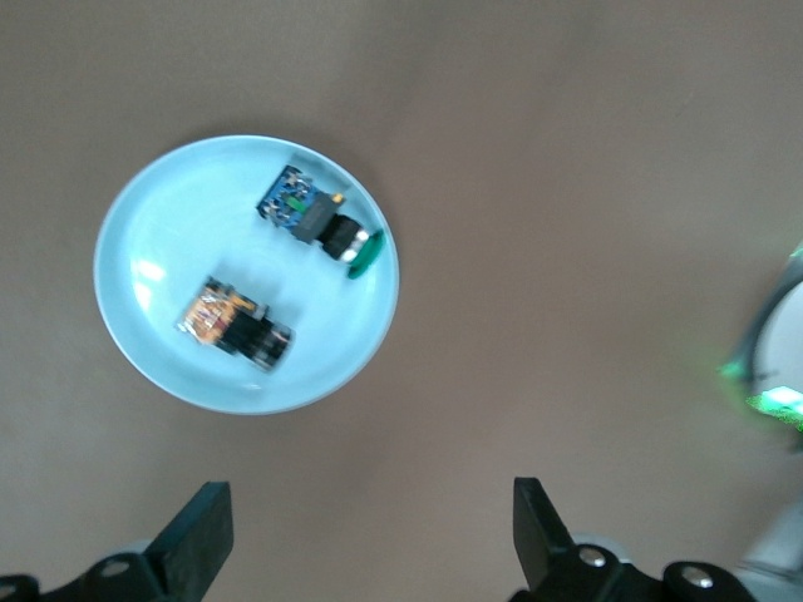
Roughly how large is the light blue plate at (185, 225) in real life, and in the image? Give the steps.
Actual size ≈ 18.5 cm
Edges: (94, 274), (398, 274)
Size in pixels = 398 - 94 = 304 px
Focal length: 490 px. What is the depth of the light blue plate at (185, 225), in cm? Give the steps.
Depth = focal length × actual size / size in pixels = 490 × 18.5 / 304 = 29.8 cm
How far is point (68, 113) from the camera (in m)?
0.269
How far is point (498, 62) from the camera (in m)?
0.327
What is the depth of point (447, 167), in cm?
34.0
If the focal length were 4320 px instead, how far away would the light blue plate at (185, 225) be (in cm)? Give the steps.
Depth = focal length × actual size / size in pixels = 4320 × 18.5 / 304 = 262.9 cm
